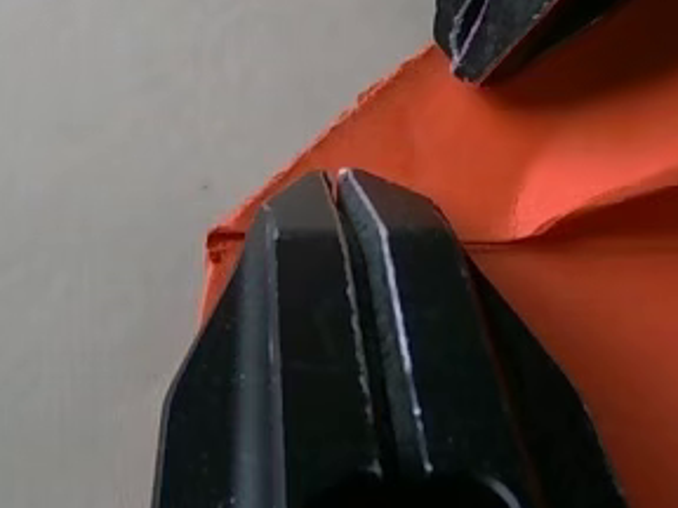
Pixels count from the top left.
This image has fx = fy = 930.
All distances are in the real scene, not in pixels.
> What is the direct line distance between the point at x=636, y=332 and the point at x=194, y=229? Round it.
5 cm
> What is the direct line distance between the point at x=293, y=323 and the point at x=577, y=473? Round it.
2 cm
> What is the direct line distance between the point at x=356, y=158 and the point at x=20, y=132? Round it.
4 cm
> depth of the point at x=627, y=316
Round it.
10 cm
